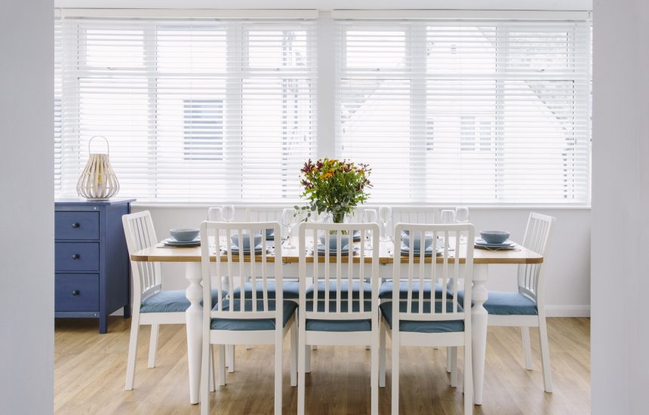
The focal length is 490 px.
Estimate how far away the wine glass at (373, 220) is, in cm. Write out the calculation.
Edges: (369, 208), (374, 248)
Actual size ≈ 25.9 cm
Size in the image = √((374 - 369)² + (248 - 208)²) = 40 px
Distance = focal length · actual size / size in the image = 490 · 25.9 / 40 = 317.3 cm
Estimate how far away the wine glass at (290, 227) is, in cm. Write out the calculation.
Edges: (289, 207), (289, 246)
Actual size ≈ 24.3 cm
Size in the image = 246 - 207 = 39 px
Distance = focal length · actual size / size in the image = 490 · 24.3 / 39 = 305.3 cm
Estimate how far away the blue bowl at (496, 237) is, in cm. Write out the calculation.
Edges: (480, 235), (509, 235)
Actual size ≈ 17.3 cm
Size in the image = 509 - 480 = 29 px
Distance = focal length · actual size / size in the image = 490 · 17.3 / 29 = 292.3 cm
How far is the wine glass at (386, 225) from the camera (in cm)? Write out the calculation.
Edges: (385, 206), (387, 239)
Actual size ≈ 20.5 cm
Size in the image = √((387 - 385)² + (239 - 206)²) = 33 px
Distance = focal length · actual size / size in the image = 490 · 20.5 / 33 = 304.4 cm
